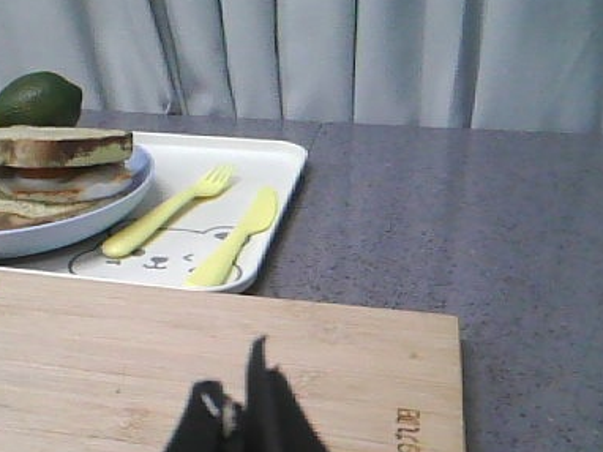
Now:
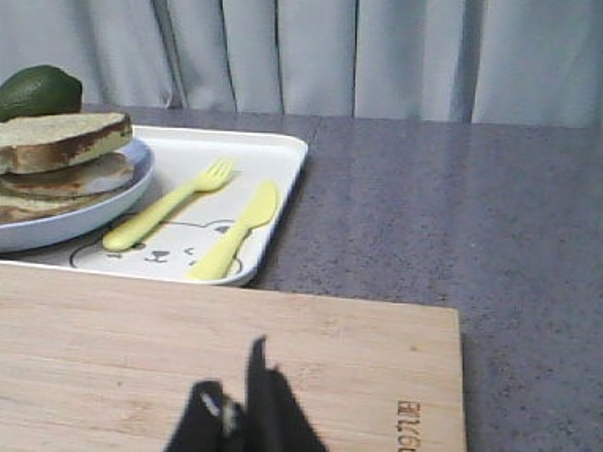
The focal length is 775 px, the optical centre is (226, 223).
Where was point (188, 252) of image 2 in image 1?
[187, 258]
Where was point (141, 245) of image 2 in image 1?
[140, 251]
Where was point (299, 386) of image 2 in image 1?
[298, 393]
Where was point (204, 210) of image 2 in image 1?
[203, 216]
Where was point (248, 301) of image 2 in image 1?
[247, 307]
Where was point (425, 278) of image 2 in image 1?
[424, 285]
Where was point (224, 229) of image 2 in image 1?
[224, 236]
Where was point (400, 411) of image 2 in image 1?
[399, 419]
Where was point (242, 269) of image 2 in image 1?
[241, 275]
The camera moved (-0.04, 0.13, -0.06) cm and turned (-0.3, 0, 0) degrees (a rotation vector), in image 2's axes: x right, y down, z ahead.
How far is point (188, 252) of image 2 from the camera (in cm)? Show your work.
Same point in image 1: (187, 258)
Lens distortion: small
With the camera's turn undone = (187, 258) rotated by (0.3, 0, 0) degrees = (187, 254)
Parallax in y = 254 - 252 = 2 px, too small to triangulate
Depth ≈ 51.4 cm
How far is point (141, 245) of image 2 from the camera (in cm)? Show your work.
Same point in image 1: (140, 251)
Lens distortion: small
With the camera's turn undone = (140, 251) rotated by (0.3, 0, 0) degrees = (140, 247)
Parallax in y = 247 - 245 = 2 px, too small to triangulate
Depth ≈ 52.3 cm
